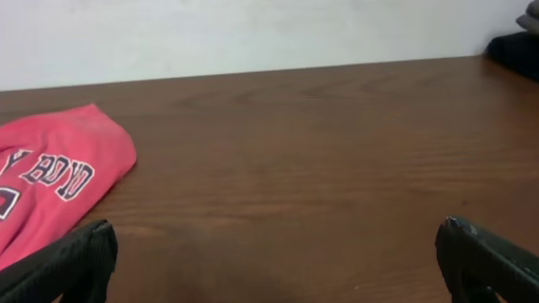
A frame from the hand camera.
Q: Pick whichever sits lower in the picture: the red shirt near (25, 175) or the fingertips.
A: The fingertips
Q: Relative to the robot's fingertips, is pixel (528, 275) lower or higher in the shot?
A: Lower
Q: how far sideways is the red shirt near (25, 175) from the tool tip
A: 26.1 cm to the left
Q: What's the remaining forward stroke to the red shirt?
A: About 21.7 cm
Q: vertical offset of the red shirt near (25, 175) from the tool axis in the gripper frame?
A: 13.9 cm down
